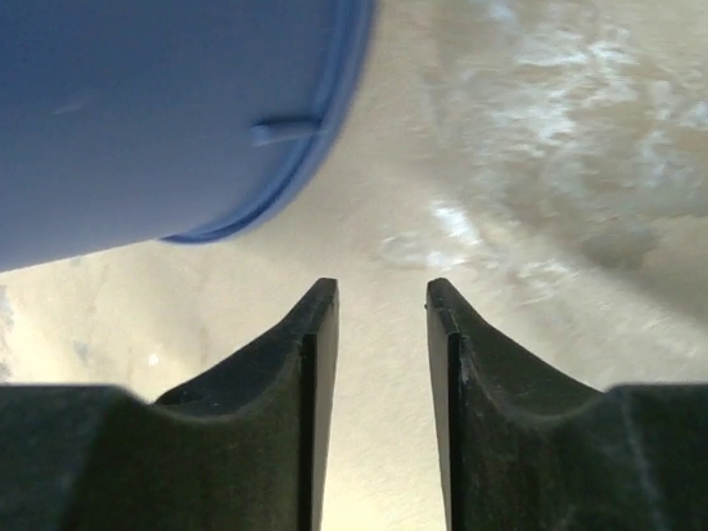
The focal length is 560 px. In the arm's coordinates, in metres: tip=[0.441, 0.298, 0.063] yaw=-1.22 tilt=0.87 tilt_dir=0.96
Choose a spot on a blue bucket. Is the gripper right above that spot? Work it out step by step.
Blue bucket: at (99, 64)
Spot straight below the gripper: (456, 254)
Error right in the picture ≈ -0.048 m
Error up in the picture ≈ 0.058 m
Picture right, in the arm's axes = (cos(yaw), sin(yaw)) = (cos(-1.22), sin(-1.22)) = (0.344, -0.939)
Picture up, in the arm's axes = (-sin(yaw), cos(yaw)) = (0.939, 0.344)
Move = error right · picture right + error up · picture up = -0.048 · (0.344, -0.939) + 0.058 · (0.939, 0.344) = (0.038, 0.065) m
Target = tip + move = (0.441, 0.298) + (0.038, 0.065) = (0.479, 0.363) m
Length of the move = √(0.038² + 0.065²) = 0.075 m
Lined up (within 0.02 m)? 0.075 ≥ 0.02, so no
